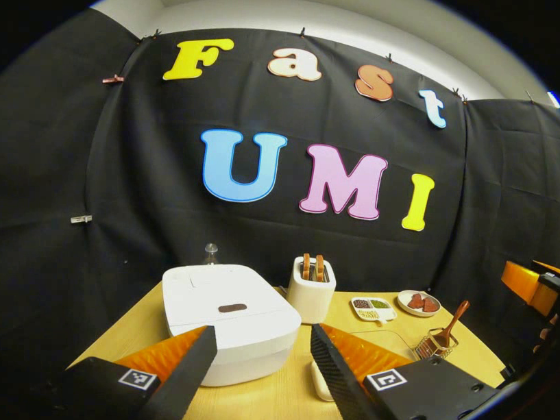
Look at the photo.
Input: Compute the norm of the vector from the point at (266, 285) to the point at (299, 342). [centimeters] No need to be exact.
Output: ~24 cm
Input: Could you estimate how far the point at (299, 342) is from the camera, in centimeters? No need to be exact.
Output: ~49 cm
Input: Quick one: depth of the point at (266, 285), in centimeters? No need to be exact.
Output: ~45 cm
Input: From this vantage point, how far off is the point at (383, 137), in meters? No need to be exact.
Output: ~0.85 m
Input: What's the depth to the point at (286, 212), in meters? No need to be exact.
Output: ~0.86 m
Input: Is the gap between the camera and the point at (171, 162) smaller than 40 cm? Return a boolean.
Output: false
